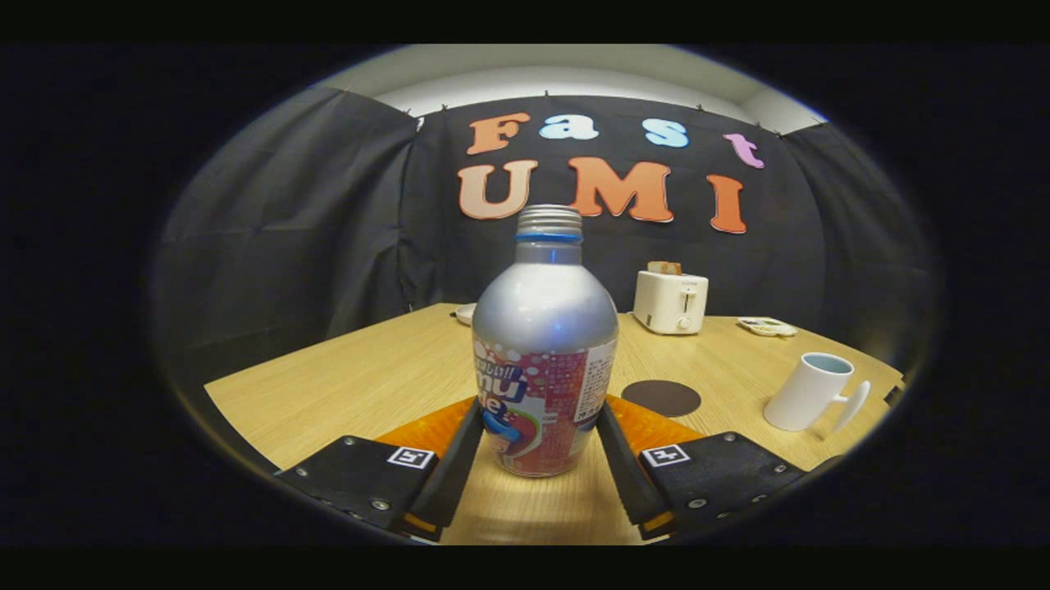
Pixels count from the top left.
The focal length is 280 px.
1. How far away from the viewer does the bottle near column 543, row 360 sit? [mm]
About 97 millimeters.
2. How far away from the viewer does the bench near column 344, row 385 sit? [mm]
About 240 millimeters.
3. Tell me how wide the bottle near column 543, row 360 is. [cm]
Approximately 5.6 centimeters.
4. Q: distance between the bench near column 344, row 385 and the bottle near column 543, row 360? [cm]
The distance is about 26.6 centimeters.
